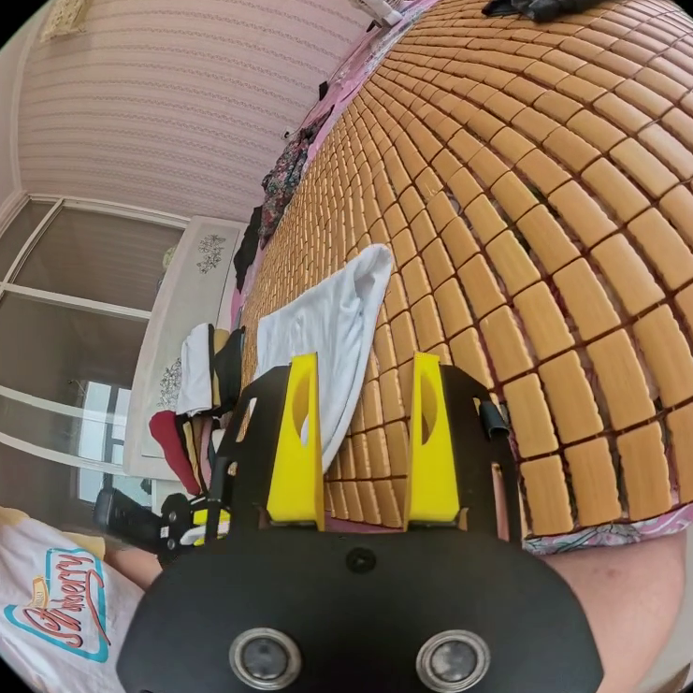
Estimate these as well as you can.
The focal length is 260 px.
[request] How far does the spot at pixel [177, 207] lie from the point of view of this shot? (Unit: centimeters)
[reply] It's 173.6 centimeters away.
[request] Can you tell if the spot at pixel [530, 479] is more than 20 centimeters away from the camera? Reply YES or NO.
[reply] NO.
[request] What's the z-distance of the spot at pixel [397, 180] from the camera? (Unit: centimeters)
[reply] 24.3 centimeters from the camera.
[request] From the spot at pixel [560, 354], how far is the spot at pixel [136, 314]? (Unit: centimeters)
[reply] Looks like 195.5 centimeters.
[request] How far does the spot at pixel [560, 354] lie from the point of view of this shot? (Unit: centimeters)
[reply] The depth is 9.9 centimeters.
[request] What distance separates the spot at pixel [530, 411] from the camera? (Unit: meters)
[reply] Depth: 0.107 meters.
